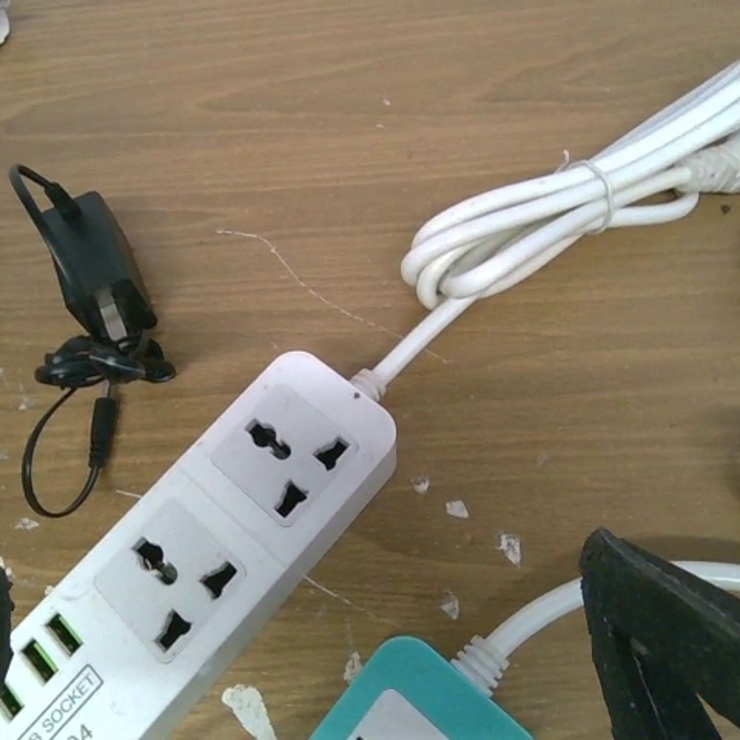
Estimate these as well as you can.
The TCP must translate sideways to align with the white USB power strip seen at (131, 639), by 4.6 cm left.
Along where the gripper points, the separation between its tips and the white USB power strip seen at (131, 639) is 4.7 cm.
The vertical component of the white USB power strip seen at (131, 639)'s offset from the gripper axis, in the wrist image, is 7.0 cm down.
